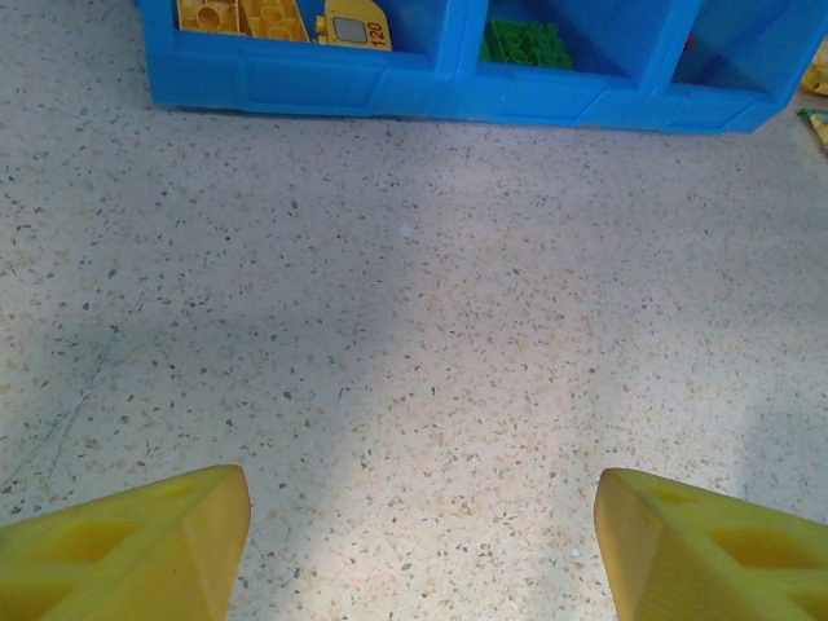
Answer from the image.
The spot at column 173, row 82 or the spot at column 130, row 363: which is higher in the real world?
The spot at column 173, row 82.

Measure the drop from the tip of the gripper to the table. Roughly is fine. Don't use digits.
Fourteen centimetres.

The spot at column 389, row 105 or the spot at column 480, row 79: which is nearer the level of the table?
The spot at column 389, row 105.

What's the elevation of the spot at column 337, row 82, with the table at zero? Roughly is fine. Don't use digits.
Five centimetres.

